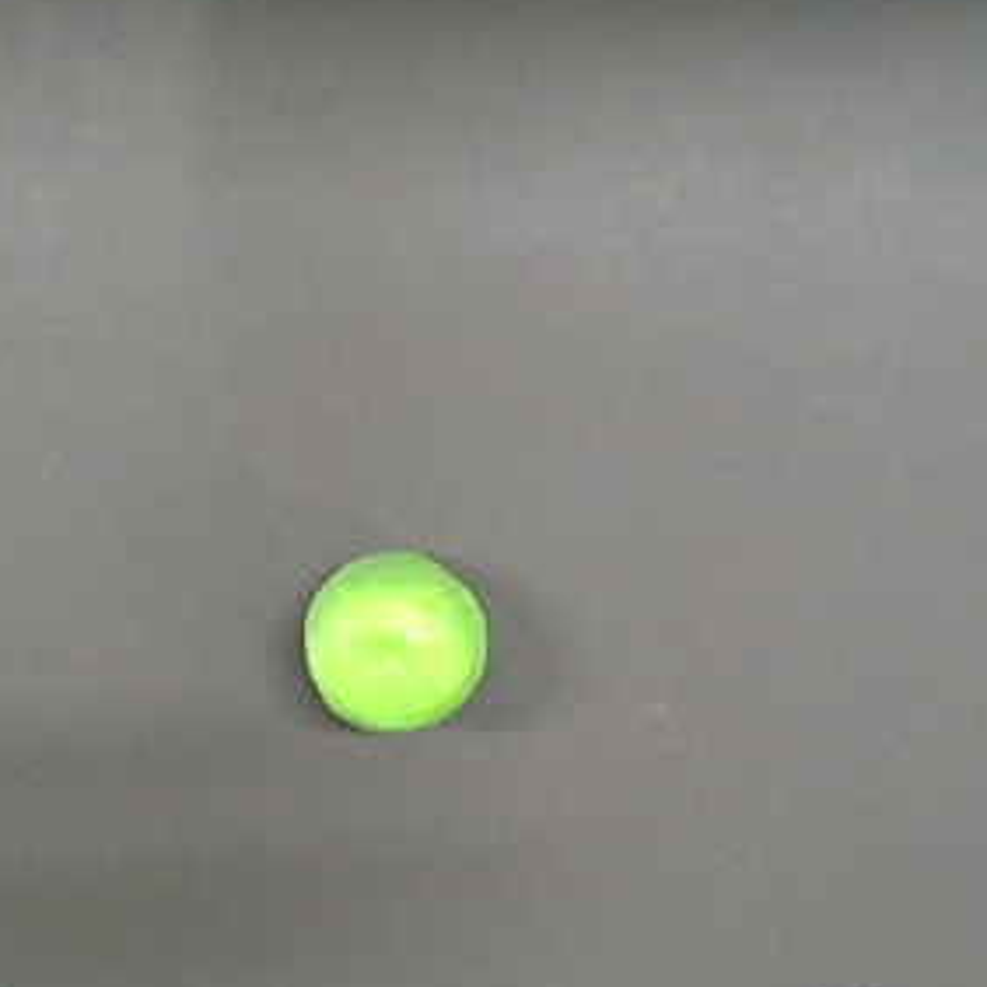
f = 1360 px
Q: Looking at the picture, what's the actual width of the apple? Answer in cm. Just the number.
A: 7.4
